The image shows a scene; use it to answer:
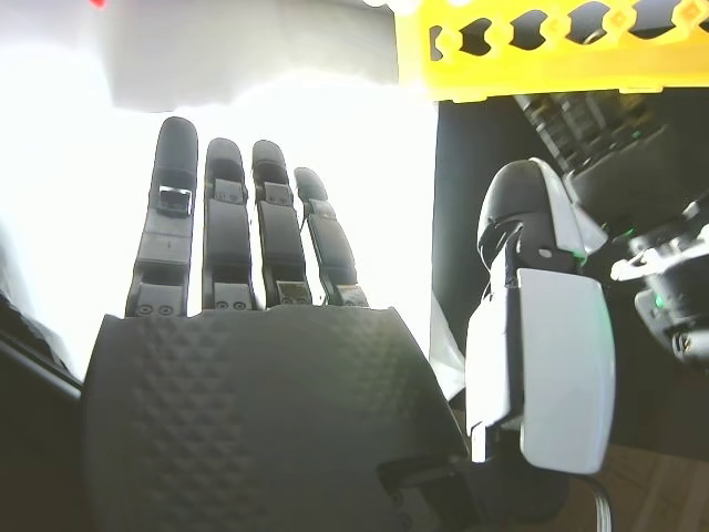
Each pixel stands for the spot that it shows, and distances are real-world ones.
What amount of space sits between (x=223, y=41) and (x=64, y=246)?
0.855 ft

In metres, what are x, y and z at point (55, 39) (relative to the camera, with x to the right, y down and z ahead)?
(-0.255, -0.209, 0.278)

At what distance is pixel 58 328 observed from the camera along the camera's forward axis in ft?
1.10

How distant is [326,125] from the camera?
0.45 m

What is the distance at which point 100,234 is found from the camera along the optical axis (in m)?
0.34

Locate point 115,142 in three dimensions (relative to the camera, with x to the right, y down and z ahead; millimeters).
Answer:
(-229, -136, 324)

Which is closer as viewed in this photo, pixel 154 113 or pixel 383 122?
pixel 154 113

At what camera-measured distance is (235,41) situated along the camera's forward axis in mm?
364

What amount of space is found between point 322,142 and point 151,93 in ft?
0.64

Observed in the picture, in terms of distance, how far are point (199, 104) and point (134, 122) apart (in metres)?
0.07

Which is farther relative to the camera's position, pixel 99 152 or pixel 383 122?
pixel 383 122

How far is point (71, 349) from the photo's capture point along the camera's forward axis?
1.134 feet

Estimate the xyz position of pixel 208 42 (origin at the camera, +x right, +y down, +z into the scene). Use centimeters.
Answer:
(-15.2, -25.0, 35.0)

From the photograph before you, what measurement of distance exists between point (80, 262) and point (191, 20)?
0.862 ft

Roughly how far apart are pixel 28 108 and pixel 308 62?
284 millimetres

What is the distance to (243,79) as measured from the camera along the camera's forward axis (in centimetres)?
37.7

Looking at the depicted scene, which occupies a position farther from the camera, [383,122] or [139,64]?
[383,122]

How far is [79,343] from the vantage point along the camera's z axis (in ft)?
1.14

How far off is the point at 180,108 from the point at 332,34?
0.21 metres

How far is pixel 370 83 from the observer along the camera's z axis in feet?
1.53

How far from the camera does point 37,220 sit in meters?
0.30
